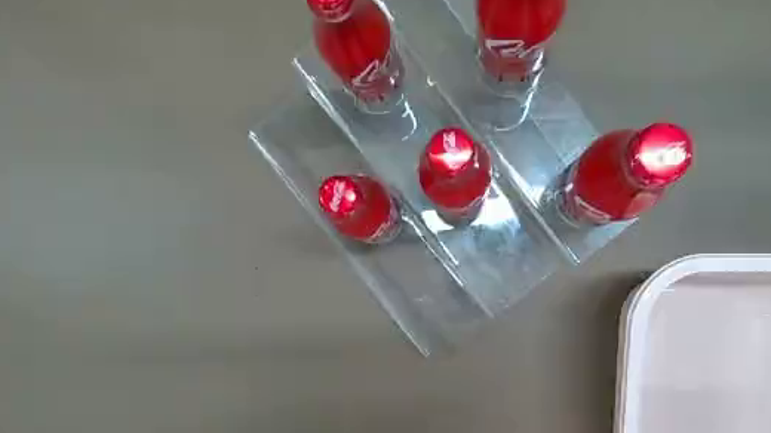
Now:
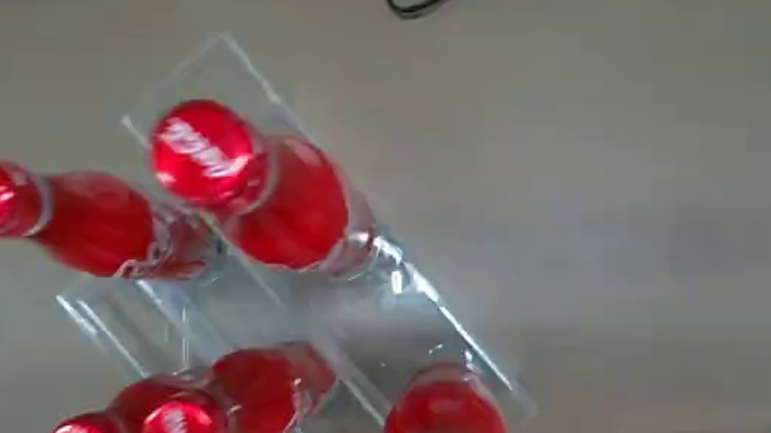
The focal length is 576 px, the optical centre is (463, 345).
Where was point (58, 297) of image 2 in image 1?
[243, 139]
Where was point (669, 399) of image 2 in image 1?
[743, 236]
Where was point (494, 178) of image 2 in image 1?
[606, 41]
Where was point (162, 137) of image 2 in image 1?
out of view
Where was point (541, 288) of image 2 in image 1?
hidden
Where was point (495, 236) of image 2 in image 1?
[605, 92]
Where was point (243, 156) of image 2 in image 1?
out of view
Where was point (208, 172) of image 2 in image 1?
out of view
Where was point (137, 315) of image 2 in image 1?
[306, 155]
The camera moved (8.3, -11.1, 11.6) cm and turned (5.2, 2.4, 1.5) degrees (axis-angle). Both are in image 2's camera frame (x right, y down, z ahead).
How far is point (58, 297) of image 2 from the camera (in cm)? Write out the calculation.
Match in image 1: (243, 139)
Lens distortion: small
With the camera's turn undone = (243, 139) rotated by (-5.2, -2.4, -1.5) degrees = (217, 199)
Parallax in x = 217 - 58 = 159 px
Pixels from centre = 217 - 463 = -246 px
Depth = (focal length · move right - pixels from centre · move ahead) / parallax = (576 · 8.3 - (-246) · 11.6) / 159 = (4780.8 - (-2853.6)) / 159 = 7634.4 / 159 = 48.0 cm
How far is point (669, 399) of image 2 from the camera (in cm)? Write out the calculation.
Match in image 1: (743, 236)
Lens distortion: small
With the camera's turn undone = (743, 236) rotated by (-5.2, -2.4, -1.5) degrees = (708, 284)
Parallax in y = 284 - 399 = -115 px
Pixels from centre = 284 - 345 = -61 px
Depth = (focal length · move down - pixels from centre · move ahead) / parallax = (576 · (-11.1) - (-61) · 11.6) / (-115) = (-6393.6 - (-707.6)) / (-115) = -5686 / (-115) = 49.4 cm
